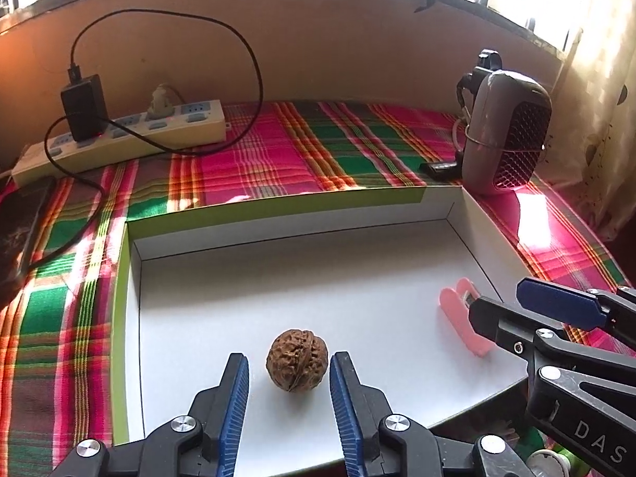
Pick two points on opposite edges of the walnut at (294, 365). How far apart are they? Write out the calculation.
Physical span ~ 2.9 cm
Endpoints: (283, 389), (311, 332)
Apparent span = sqrt((311 - 283)**2 + (389 - 332)**2) = 64 px
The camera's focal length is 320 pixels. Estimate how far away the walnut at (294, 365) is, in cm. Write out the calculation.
Distance = focal length * physical span / apparent span = 320 * 2.9 / 64 = 14.5 cm
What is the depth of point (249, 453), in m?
0.131
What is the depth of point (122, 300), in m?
0.149
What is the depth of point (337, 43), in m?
0.346
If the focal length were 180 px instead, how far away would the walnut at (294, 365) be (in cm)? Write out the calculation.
Distance = focal length * physical span / apparent span = 180 * 2.9 / 64 = 8.2 cm
